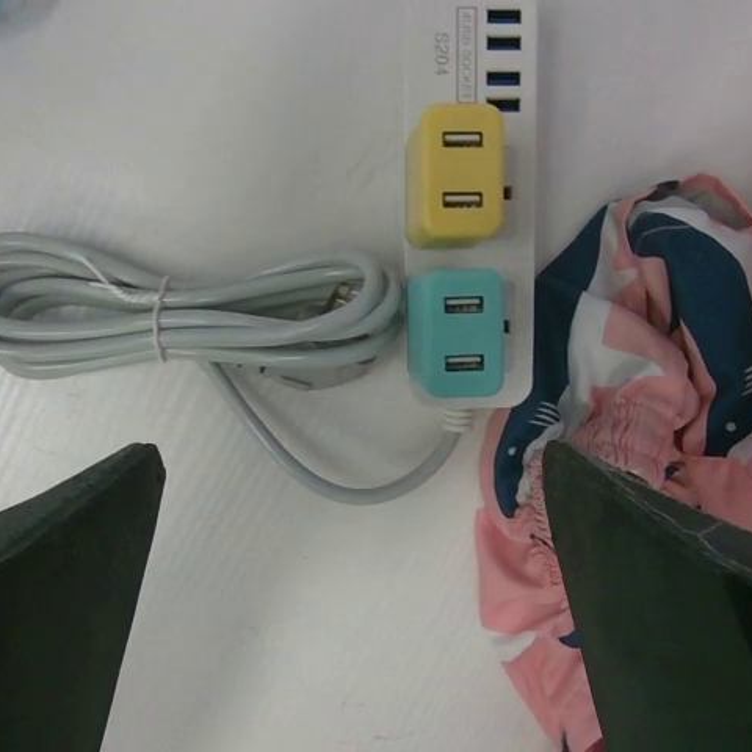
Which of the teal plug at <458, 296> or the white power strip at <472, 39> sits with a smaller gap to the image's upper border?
The white power strip.
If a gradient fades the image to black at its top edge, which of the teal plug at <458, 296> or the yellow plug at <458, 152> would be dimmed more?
The yellow plug.
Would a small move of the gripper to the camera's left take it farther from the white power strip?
Yes.
